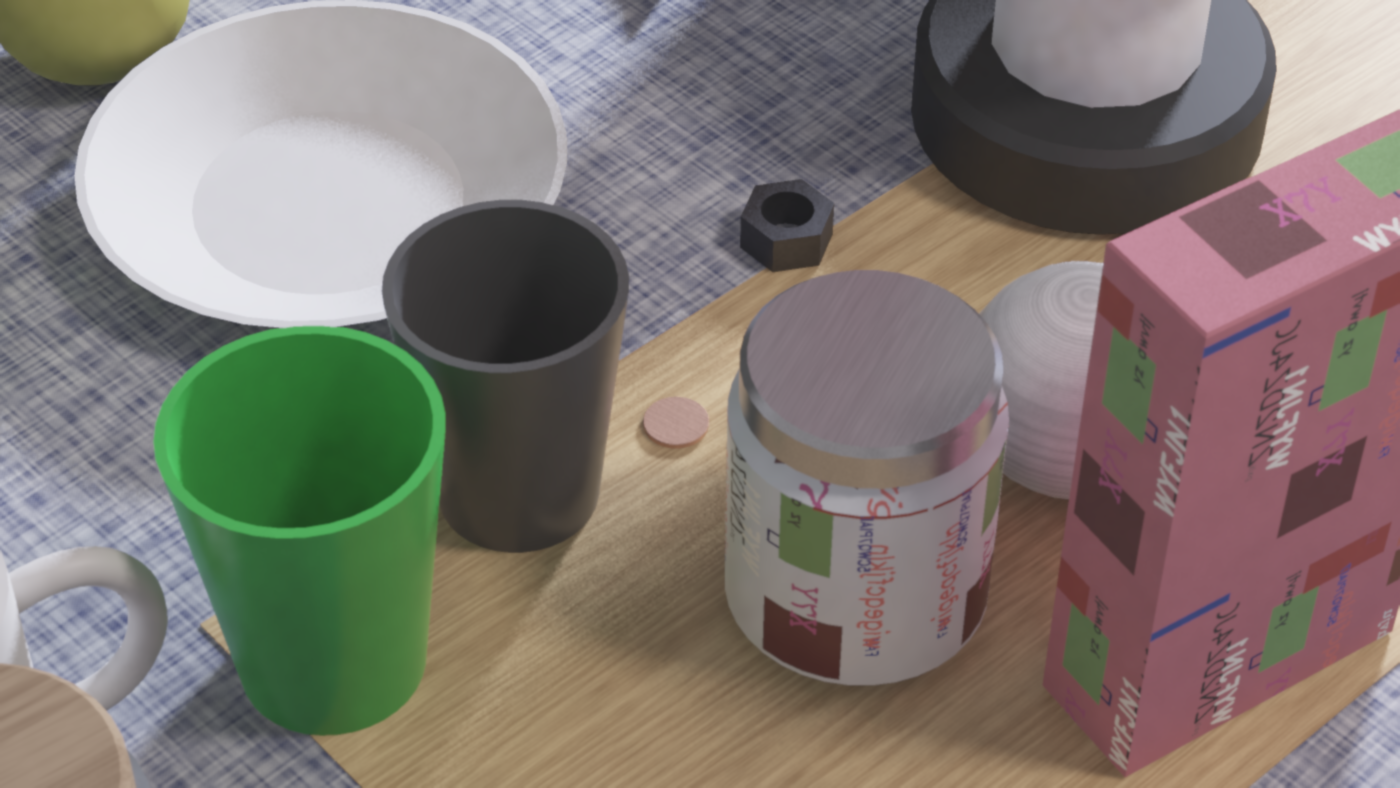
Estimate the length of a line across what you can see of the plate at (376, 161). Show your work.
Actual size ≈ 15.0 cm
Endpoints: (76, 168), (566, 158)
Apparent size = sqrt((566 - 76)^2 + (168 - 158)^2) = 490 px
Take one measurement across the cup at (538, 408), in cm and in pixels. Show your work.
Actual size ≈ 9.7 cm
Endpoints: (481, 202), (574, 534)
Apparent size = sqrt((574 - 481)^2 + (534 - 202)^2) = 345 px
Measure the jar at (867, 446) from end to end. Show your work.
Actual size ≈ 11.1 cm
Endpoints: (863, 684), (870, 270)
Apparent size = sqrt((870 - 863)^2 + (684 - 270)^2) = 414 px
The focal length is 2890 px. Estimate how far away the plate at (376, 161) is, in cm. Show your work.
Depth = focal length * actual size / apparent size = 2890 * 15.0 / 490 = 88.5 cm
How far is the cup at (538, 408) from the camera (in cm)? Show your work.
Depth = focal length * actual size / apparent size = 2890 * 9.7 / 345 = 81.3 cm
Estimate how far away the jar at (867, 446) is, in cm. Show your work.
Depth = focal length * actual size / apparent size = 2890 * 11.1 / 414 = 77.5 cm
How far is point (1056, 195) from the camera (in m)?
0.887
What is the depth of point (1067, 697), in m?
0.768
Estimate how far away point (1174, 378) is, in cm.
65.7
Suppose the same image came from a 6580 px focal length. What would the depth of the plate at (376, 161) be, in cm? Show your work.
Depth = focal length * actual size / apparent size = 6580 * 15.0 / 490 = 201.4 cm
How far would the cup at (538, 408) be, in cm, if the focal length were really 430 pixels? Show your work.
Depth = focal length * actual size / apparent size = 430 * 9.7 / 345 = 12.1 cm
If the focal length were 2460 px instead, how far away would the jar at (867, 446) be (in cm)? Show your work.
Depth = focal length * actual size / apparent size = 2460 * 11.1 / 414 = 66.0 cm
